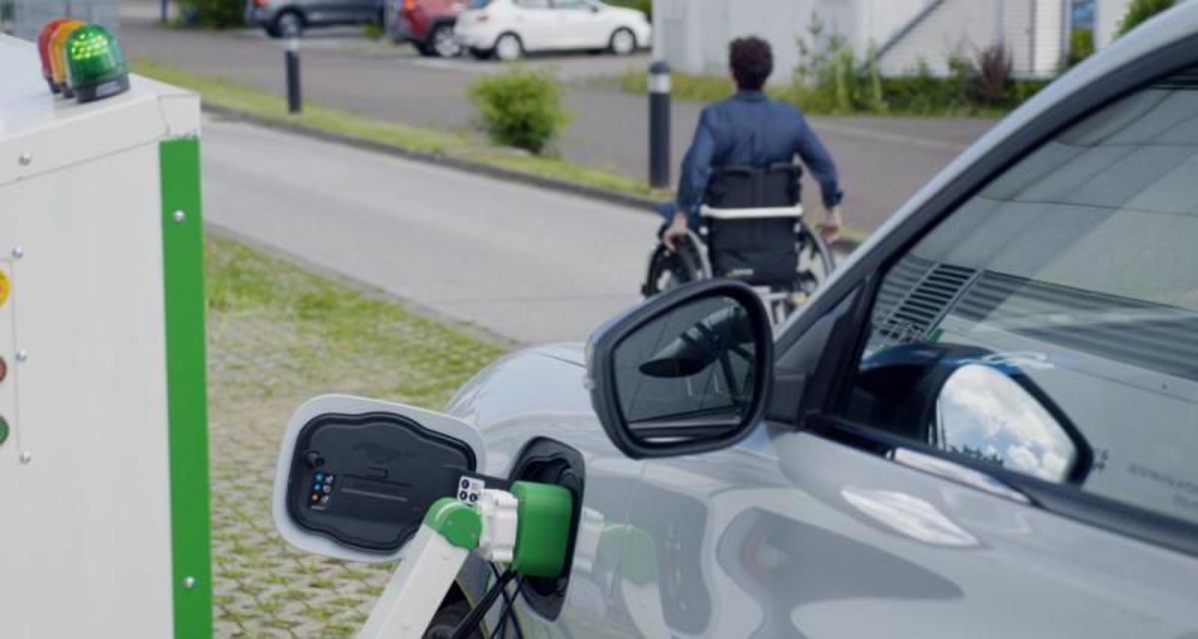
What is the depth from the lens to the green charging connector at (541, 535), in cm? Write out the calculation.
Edge pixels: (540, 482), (540, 577)
Real size across the view ≈ 13.9 cm
Size in pixels = 577 - 482 = 95 px
Focal length ≈ 2100 px
Distance = focal length * real size / size in pixels = 2100 * 13.9 / 95 = 307.3 cm
